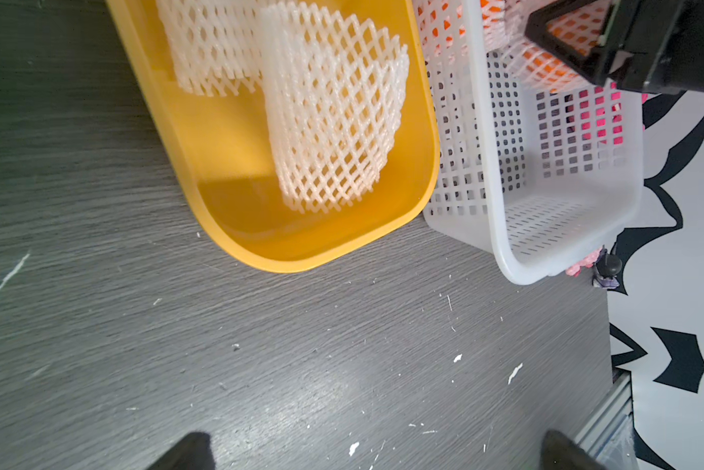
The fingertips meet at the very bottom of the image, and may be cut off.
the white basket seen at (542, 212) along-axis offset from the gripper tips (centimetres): 27
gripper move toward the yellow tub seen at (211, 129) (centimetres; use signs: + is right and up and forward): [-9, +6, +15]
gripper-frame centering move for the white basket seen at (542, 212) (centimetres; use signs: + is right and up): [+18, -3]
